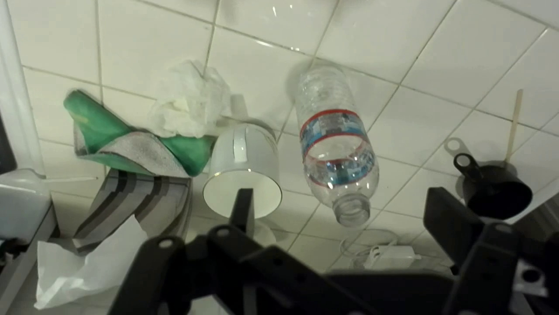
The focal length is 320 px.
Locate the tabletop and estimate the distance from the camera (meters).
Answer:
[267, 57], 0.356 meters

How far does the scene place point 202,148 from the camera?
1.402 feet

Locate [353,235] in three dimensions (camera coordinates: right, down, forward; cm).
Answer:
(13.5, 14.2, 60.6)

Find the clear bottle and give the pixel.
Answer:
(337, 151)

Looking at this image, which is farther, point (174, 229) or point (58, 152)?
point (58, 152)

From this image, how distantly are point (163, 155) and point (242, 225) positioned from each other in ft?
1.09

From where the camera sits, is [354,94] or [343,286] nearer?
[343,286]

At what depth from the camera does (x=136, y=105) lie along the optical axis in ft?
1.30

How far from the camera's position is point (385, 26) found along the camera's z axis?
33.5 centimetres

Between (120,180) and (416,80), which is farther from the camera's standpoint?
(120,180)

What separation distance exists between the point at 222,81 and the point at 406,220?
16.12 inches

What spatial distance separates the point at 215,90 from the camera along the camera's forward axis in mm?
375

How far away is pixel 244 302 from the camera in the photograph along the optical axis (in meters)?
0.10

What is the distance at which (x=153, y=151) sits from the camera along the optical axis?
0.42 metres

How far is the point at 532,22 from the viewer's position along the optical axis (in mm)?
334

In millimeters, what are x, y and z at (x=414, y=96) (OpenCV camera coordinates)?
(164, -79, 395)

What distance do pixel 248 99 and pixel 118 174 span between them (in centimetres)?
20.1

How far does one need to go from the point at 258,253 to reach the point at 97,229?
34.7cm

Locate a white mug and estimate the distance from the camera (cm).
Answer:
(245, 163), 33.1 cm

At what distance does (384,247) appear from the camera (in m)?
0.61
